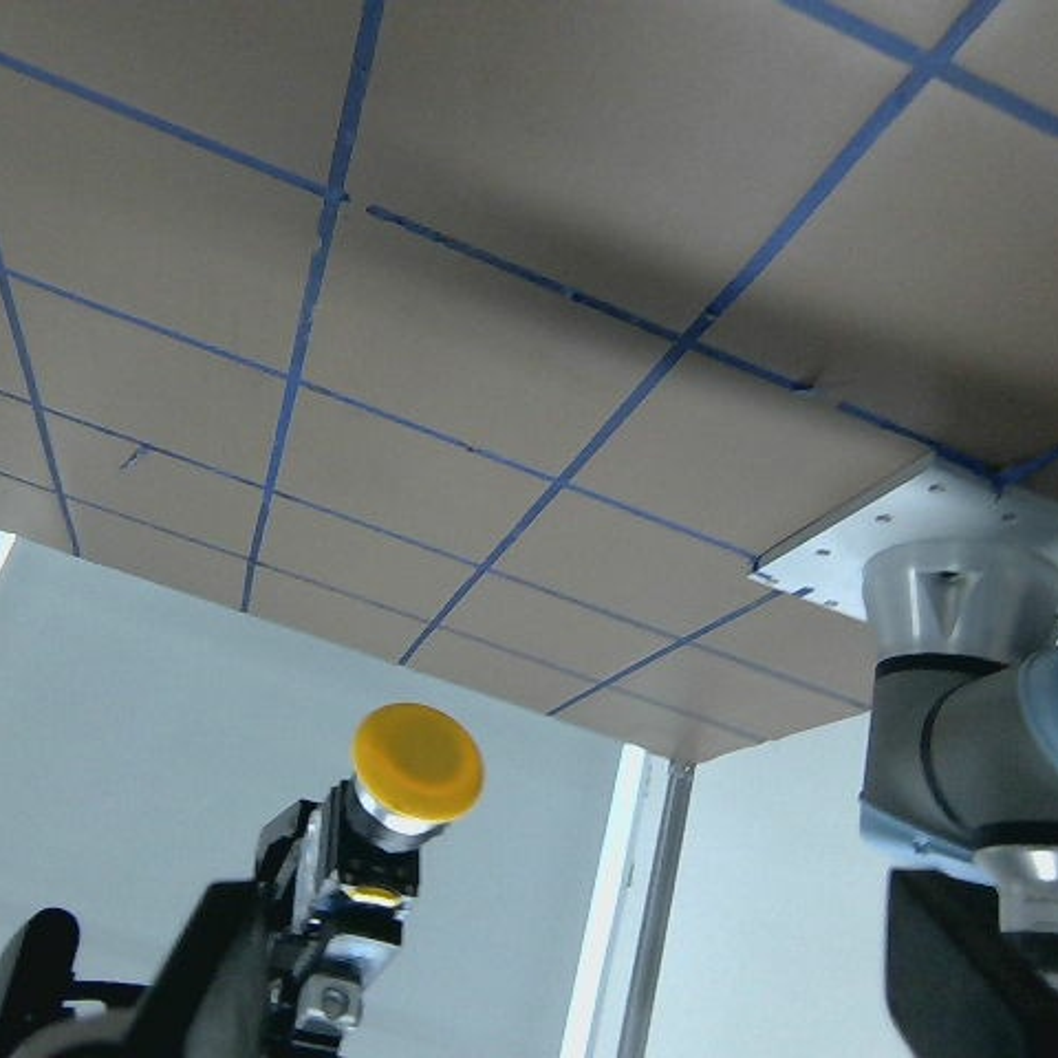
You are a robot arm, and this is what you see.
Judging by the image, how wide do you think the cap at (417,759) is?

Approx. 4.3 centimeters.

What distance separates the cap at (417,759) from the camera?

Approx. 32.7 centimeters.

